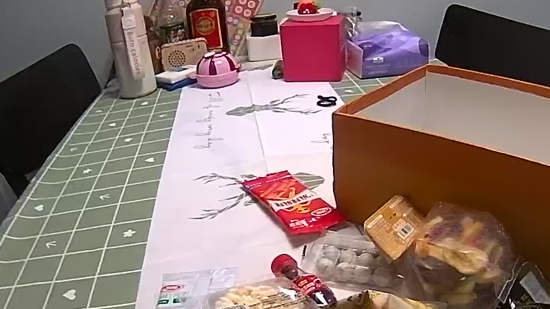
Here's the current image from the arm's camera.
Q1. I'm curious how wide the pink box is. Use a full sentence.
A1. Measured across, the pink box comes to 0.123 metres.

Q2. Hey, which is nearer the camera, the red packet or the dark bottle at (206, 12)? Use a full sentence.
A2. For the red packet versus the dark bottle at (206, 12), closer to the camera is the red packet.

